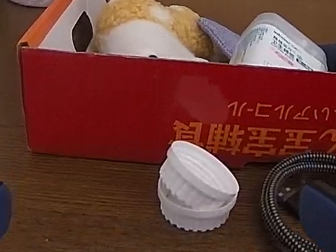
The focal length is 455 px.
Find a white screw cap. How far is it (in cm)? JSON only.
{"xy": [196, 193], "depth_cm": 20.8}
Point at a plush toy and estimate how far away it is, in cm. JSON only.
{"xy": [140, 31], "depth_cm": 31.8}
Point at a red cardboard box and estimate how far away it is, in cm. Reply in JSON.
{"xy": [257, 102], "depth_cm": 24.5}
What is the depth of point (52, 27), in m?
0.291
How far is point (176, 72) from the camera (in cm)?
23.9
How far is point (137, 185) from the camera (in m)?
0.252
